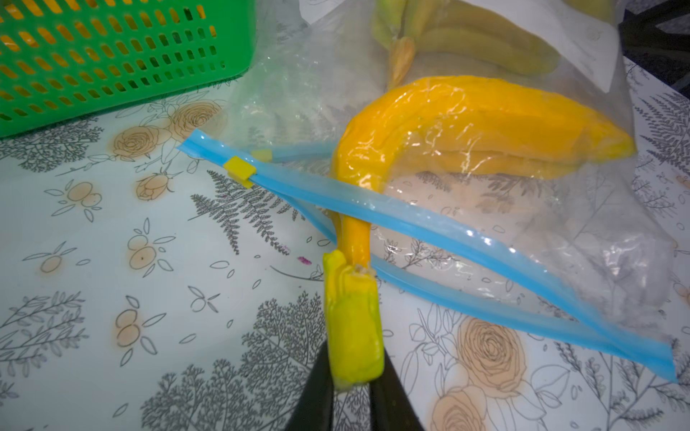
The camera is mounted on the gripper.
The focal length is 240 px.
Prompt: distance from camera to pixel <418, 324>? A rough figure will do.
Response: 14 centimetres

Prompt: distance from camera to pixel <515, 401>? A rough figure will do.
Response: 12 centimetres

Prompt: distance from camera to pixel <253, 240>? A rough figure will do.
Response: 15 centimetres

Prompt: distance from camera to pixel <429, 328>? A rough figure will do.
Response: 14 centimetres

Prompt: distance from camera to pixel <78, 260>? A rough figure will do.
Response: 13 centimetres

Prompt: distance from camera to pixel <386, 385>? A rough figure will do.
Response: 7 centimetres

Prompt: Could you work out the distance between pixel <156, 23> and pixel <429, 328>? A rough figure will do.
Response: 23 centimetres

